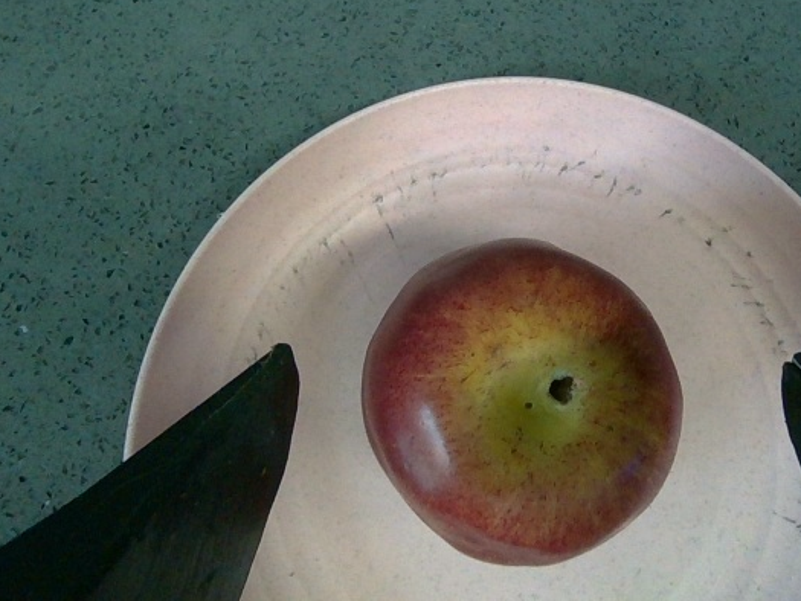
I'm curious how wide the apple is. 2.6 in
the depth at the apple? 4.9 in
